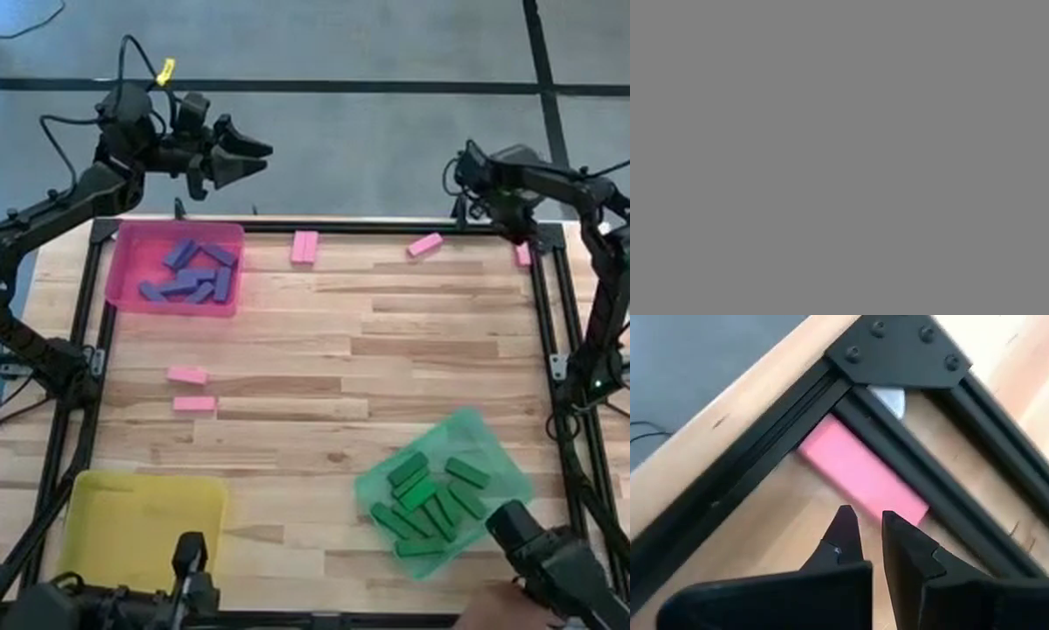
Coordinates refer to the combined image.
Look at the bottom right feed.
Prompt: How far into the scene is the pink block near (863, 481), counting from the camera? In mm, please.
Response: 146 mm

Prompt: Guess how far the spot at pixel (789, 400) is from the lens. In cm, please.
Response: 13.5 cm

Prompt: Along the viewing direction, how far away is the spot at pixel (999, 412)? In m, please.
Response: 0.163 m

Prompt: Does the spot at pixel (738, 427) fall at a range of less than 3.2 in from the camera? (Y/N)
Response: N

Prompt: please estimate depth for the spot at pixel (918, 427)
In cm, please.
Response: 16.9 cm

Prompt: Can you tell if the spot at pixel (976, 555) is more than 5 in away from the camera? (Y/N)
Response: Y

